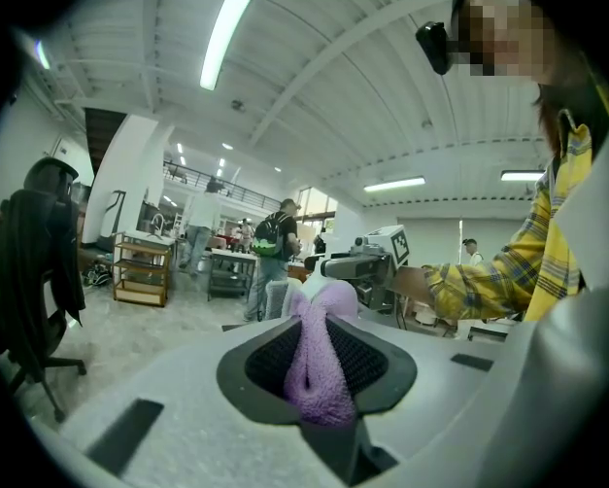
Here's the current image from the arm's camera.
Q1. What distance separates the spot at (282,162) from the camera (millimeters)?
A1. Roughly 2931 mm from the viewpoint.

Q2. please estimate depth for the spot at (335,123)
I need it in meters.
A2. Looks like 1.829 m.

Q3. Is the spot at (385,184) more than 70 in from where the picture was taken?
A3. yes

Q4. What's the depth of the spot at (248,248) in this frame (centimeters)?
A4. 317.8 cm.

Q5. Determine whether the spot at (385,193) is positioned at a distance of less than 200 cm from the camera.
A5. no

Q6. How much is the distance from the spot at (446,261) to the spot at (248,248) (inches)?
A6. ~192.7 in

